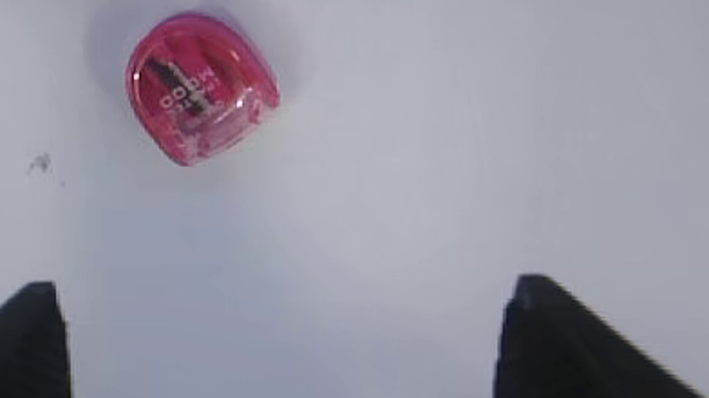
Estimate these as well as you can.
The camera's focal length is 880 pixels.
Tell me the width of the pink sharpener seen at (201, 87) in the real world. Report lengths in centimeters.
about 3.9 cm

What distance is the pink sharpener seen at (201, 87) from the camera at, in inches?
about 9.8 in

